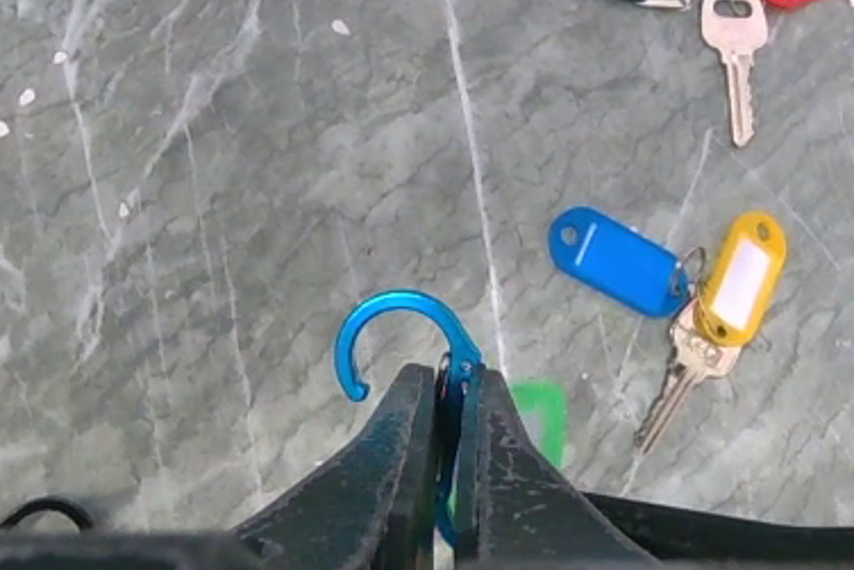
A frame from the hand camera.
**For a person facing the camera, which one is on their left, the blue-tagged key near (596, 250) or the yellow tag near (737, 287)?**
the yellow tag

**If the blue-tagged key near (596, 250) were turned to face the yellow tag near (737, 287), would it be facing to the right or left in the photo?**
right

